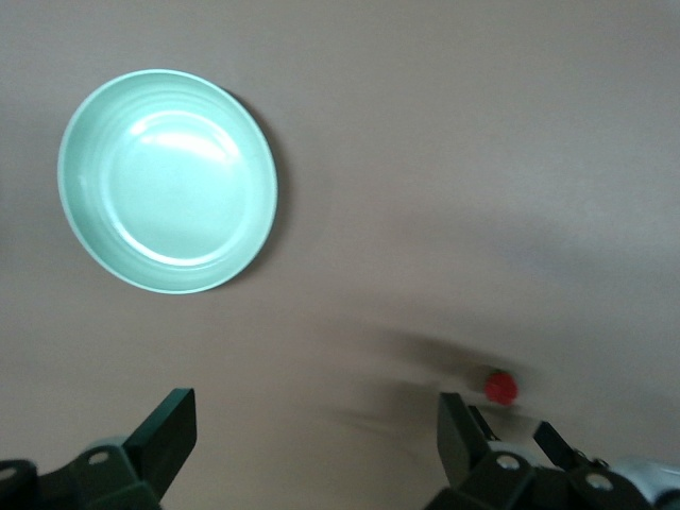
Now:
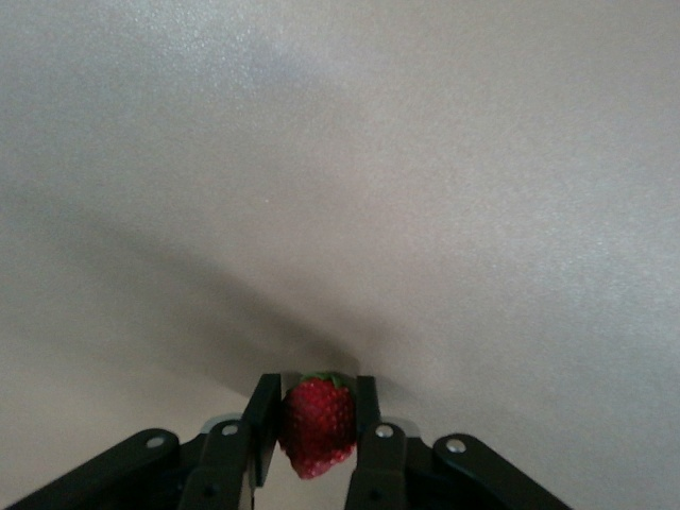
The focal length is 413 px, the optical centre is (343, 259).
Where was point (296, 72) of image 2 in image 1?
[455, 273]
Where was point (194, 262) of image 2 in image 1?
[435, 346]
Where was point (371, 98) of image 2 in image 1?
[483, 273]
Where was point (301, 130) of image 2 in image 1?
[462, 290]
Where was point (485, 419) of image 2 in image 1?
[558, 365]
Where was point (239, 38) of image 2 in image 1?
[433, 268]
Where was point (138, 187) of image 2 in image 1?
[408, 327]
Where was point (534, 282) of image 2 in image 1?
[559, 312]
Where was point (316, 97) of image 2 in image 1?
[464, 278]
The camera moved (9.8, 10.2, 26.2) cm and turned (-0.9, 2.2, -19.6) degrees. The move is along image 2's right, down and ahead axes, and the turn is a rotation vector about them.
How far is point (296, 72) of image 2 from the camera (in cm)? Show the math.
Match in image 1: (455, 273)
Lens distortion: small
Corrected for the turn = (455, 273) rotated by (0.9, -2.2, 19.6) degrees = (428, 300)
Parallax in y = 300 - 72 = 228 px
Pixels from centre = 300 - 259 = 41 px
Depth = (focal length × move down - pixels from centre × move ahead) / parallax = (413 × 10.2 - 41 × 26.2) / 228 = (4212.6 - 1074.2) / 228 = 3138.4 / 228 = 13.8 cm
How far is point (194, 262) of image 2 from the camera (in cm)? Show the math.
Match in image 1: (435, 346)
Lens distortion: small
Corrected for the turn = (435, 346) rotated by (0.9, -2.2, 19.6) degrees = (386, 362)
Parallax in x = 386 - 194 = 192 px
Pixels from centre = 386 - 343 = 43 px
Depth = (focal length × move right - pixels from centre × move ahead) / parallax = (413 × 9.8 - 43 × 26.2) / 192 = (4047.4 - 1126.6) / 192 = 2920.8 / 192 = 15.2 cm
